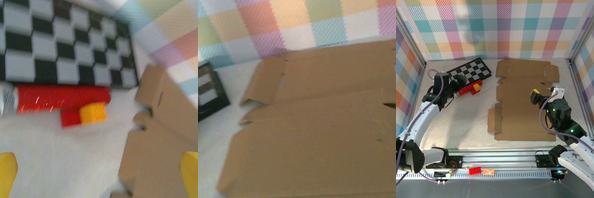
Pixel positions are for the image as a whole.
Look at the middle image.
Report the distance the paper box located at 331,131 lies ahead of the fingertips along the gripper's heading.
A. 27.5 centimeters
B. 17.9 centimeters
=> A. 27.5 centimeters
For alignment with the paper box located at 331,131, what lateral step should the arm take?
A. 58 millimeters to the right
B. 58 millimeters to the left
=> A. 58 millimeters to the right
